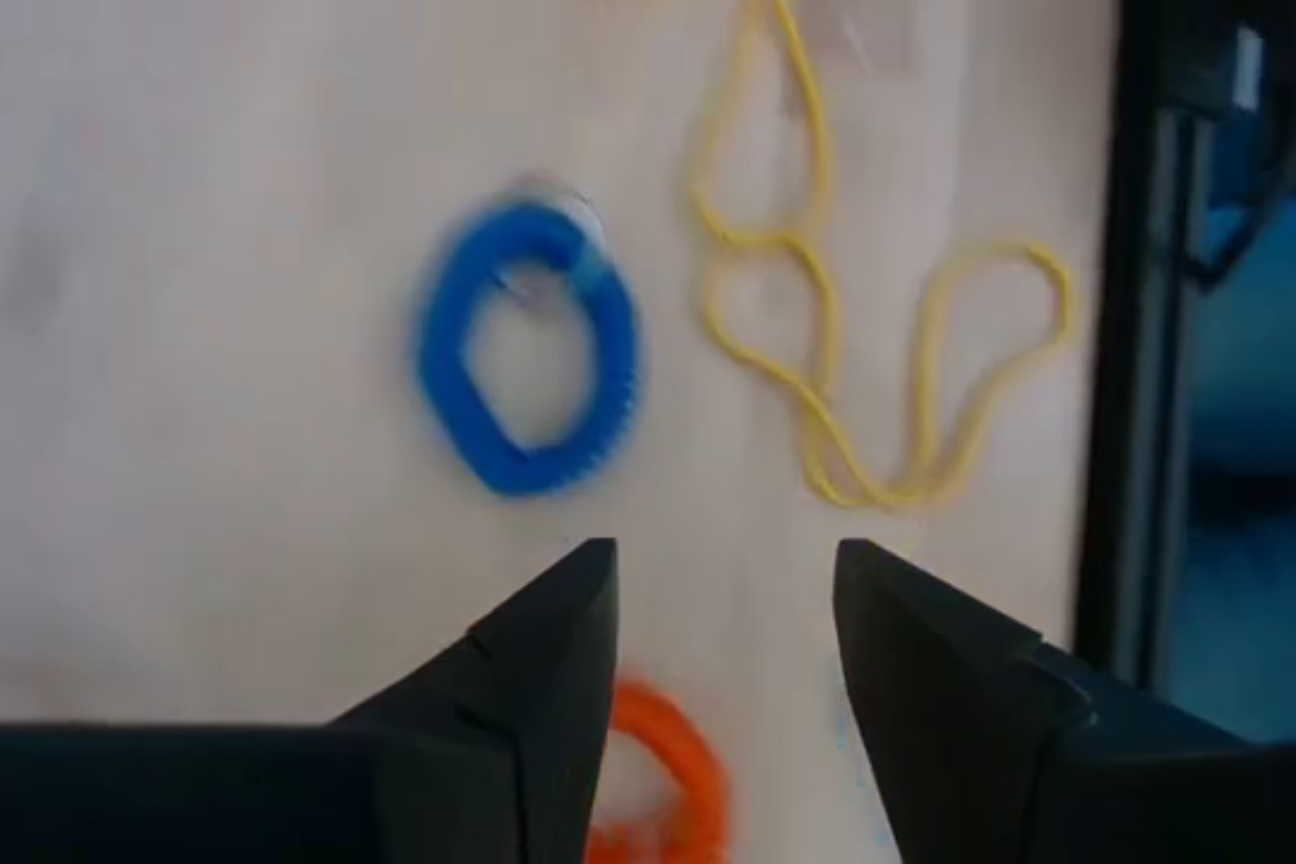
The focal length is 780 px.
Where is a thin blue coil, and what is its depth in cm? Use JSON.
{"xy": [519, 231], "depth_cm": 15.8}
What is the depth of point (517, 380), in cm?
15.8
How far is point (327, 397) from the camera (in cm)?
14.8
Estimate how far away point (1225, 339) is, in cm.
22.7
